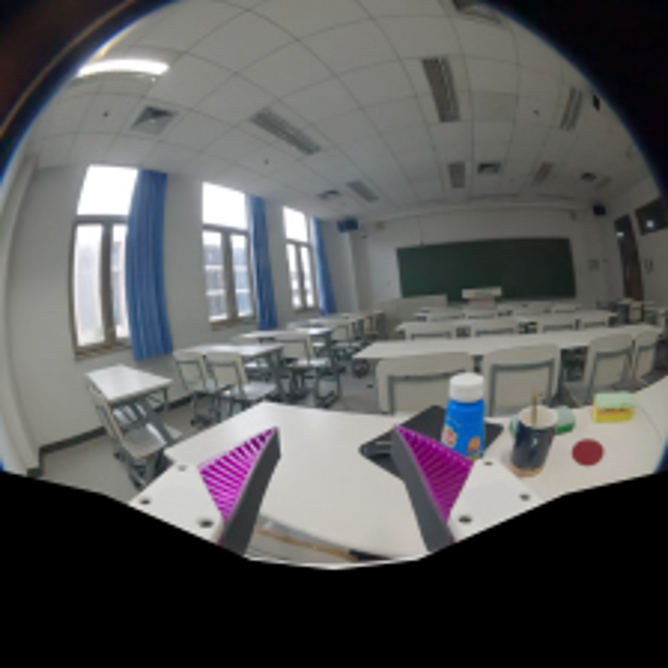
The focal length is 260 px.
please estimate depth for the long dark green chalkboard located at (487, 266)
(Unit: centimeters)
Its depth is about 542.4 centimeters.
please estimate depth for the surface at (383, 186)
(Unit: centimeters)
Its depth is about 462.0 centimeters.
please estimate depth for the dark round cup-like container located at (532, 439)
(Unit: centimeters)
Its depth is about 27.6 centimeters.
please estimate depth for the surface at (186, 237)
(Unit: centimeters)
Its depth is about 312.4 centimeters.
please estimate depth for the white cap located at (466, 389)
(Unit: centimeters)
Its depth is about 24.6 centimeters.
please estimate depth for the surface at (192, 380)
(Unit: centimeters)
Its depth is about 222.1 centimeters.
